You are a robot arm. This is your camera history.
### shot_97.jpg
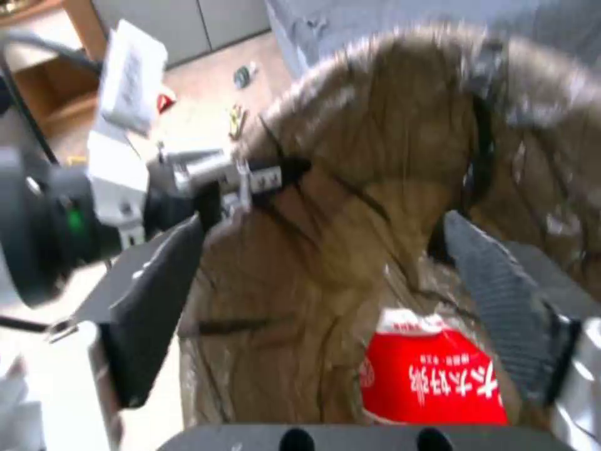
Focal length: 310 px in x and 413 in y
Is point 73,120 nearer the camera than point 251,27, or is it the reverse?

Point 73,120

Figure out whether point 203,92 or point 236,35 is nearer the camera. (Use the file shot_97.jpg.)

Point 203,92

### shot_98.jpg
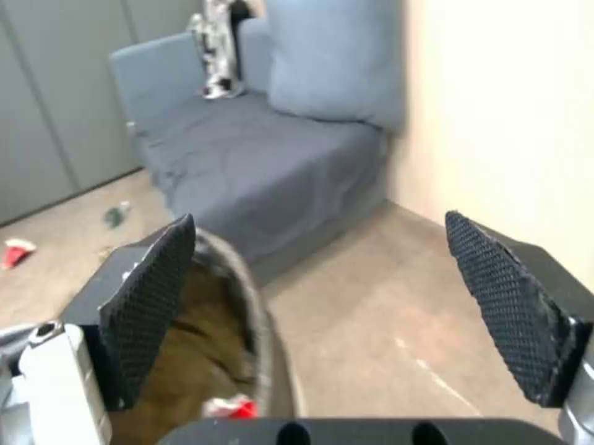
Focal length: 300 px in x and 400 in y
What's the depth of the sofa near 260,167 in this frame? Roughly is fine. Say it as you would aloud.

Ninety-seven centimetres

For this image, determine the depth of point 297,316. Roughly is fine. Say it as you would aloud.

Ninety-one centimetres

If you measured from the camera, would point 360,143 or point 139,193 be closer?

Point 360,143

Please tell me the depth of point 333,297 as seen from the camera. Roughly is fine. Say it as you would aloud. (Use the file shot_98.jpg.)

Ninety-four centimetres

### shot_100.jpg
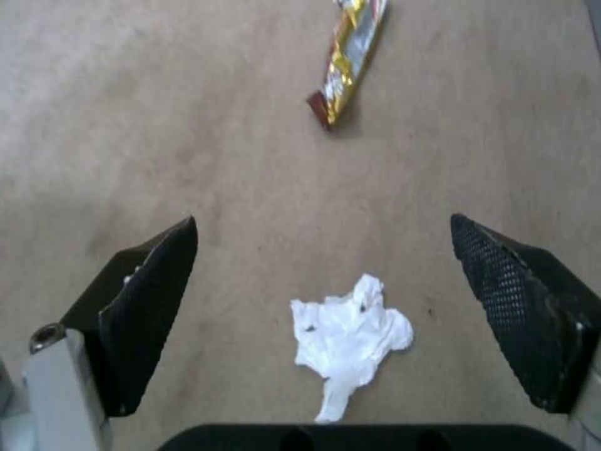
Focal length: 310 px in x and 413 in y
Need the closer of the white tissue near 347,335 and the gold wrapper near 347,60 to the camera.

The white tissue

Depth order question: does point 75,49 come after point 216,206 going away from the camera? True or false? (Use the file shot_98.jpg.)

True

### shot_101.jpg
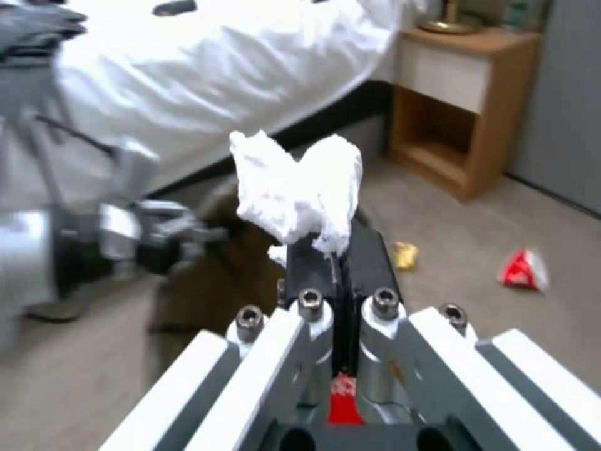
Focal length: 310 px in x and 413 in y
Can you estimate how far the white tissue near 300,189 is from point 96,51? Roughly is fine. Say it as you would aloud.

Seventy-nine centimetres

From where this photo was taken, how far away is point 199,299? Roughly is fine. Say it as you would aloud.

Thirty-three centimetres

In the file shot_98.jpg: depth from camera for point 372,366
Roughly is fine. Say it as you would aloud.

Seventy-six centimetres

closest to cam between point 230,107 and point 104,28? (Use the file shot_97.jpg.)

Point 230,107

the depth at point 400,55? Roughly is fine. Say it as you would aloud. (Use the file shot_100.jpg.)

Thirty-nine centimetres

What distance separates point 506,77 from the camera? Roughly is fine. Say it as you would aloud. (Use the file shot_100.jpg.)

Thirty-six centimetres

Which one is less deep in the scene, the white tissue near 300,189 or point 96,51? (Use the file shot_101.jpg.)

The white tissue near 300,189

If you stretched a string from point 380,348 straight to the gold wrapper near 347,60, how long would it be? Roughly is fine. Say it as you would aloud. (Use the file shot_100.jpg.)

Twenty-five centimetres

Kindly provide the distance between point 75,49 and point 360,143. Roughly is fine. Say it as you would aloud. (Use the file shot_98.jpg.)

One hundred seventy-one centimetres

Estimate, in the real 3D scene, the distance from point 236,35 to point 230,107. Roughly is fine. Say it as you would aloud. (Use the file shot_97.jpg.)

Sixty-nine centimetres

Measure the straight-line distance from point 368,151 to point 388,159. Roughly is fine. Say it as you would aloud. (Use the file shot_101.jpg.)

Fourteen centimetres

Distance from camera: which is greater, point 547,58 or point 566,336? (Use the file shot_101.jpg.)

Point 547,58

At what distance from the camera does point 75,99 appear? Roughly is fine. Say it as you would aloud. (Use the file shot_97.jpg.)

One hundred seventy-five centimetres

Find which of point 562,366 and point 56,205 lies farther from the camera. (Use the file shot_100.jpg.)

Point 56,205

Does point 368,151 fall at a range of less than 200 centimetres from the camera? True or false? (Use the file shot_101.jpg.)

True

